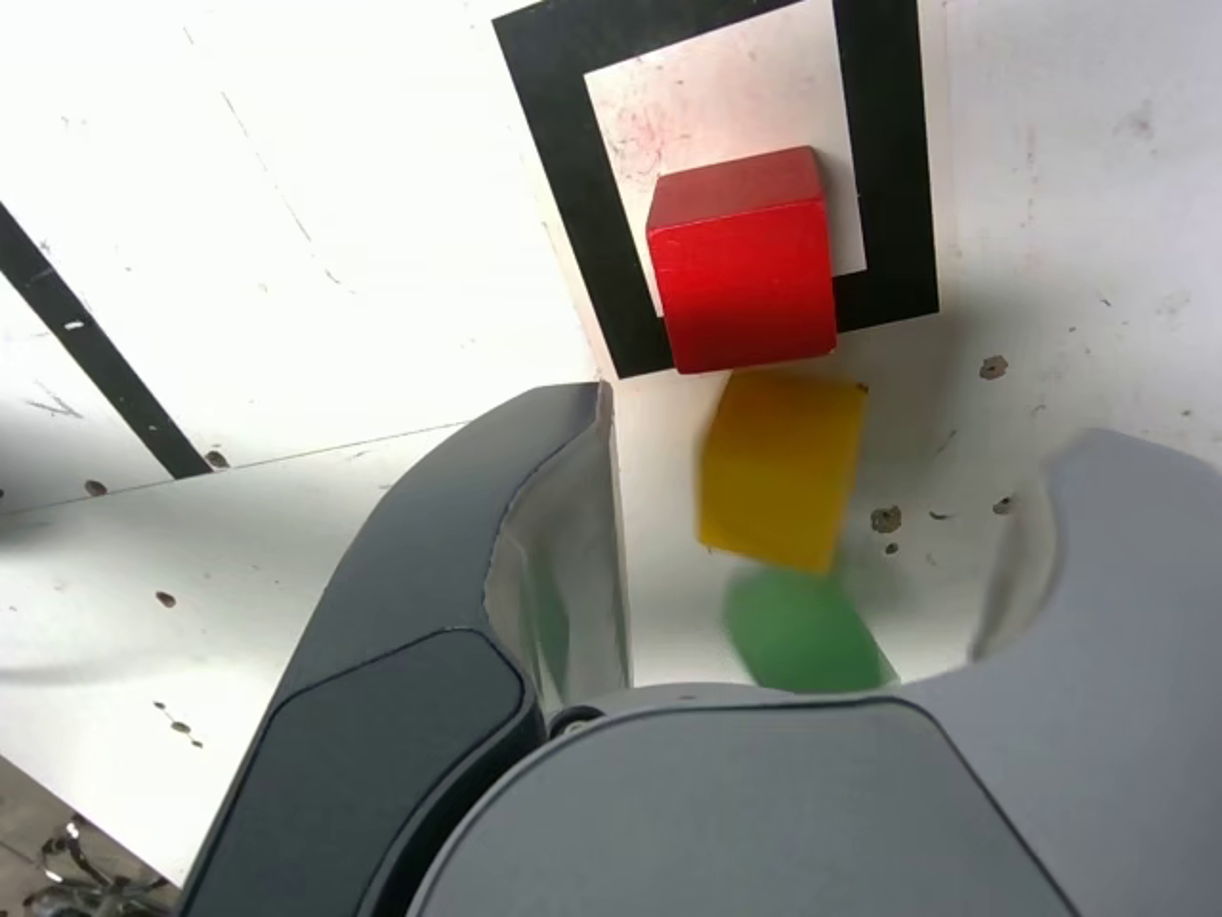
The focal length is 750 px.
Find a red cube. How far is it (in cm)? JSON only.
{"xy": [736, 230], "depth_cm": 16.7}
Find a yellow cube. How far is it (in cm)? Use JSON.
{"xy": [778, 459], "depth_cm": 21.1}
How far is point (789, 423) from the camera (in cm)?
21.8
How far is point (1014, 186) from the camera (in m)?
0.19
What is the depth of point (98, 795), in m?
0.49
